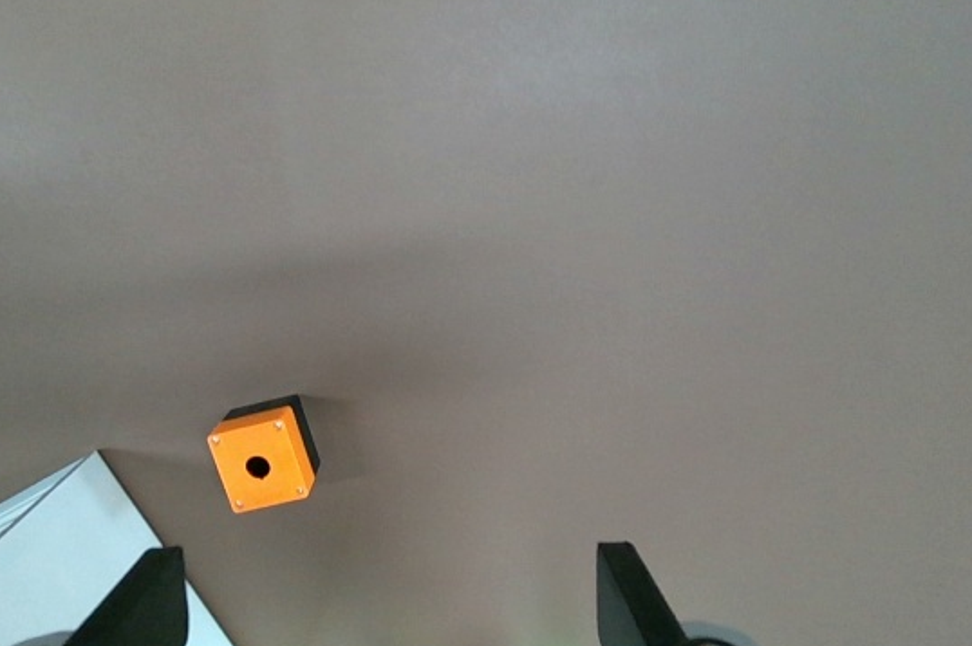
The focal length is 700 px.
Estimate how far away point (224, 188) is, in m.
0.63
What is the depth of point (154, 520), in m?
0.70
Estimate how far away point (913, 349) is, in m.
0.64
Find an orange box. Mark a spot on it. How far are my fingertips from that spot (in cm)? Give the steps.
Where the fingertips would meet: pixel (391, 554), depth ≈ 16.4 cm
Orange box: pixel (262, 446), depth ≈ 61.4 cm
Forward = object depth - fingertip depth = 61.4 - 16.4 = 45.0 cm
Right of the fingertips ≈ -14.3 cm
Down from the fingertips ≈ 6.9 cm
Total distance = √(forward² + right² + down²) = √(45.0² + (-14.3)² + 6.9²) = 47.7 cm
